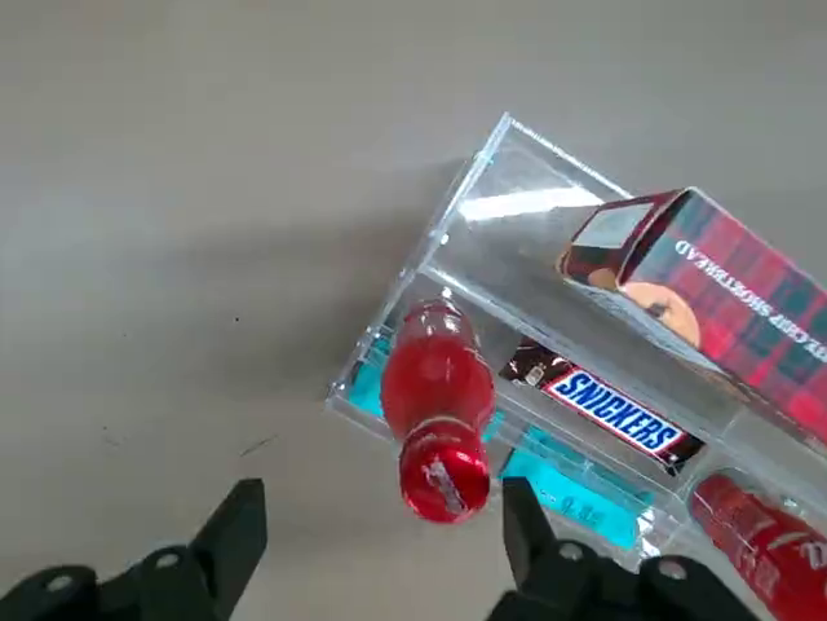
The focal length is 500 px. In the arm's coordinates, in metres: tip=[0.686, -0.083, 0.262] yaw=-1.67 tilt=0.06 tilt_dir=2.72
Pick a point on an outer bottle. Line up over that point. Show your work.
Outer bottle: at (437, 375)
Spot straight below the gripper: (395, 436)
Offset right in the image ≈ 0.017 m
Offset up in the image ≈ 0.022 m
Image right, in the arm's axes = (cos(yaw), sin(yaw)) = (cos(-1.67), sin(-1.67)) = (-0.099, -0.995)
Image up, in the arm's axes = (-sin(yaw), cos(yaw)) = (0.995, -0.099)
Move = offset right × image right + offset up × image up = 0.017 × (-0.099, -0.995) + 0.022 × (0.995, -0.099) = (0.020, -0.019) m
New position = tip + move = (0.686, -0.083) + (0.020, -0.019) = (0.706, -0.102) m
Distance to move = √(0.020² + (-0.019)²) = 0.028 m
Lined up to begin with (within 0.02 m)? 0.028 ≥ 0.02, so no
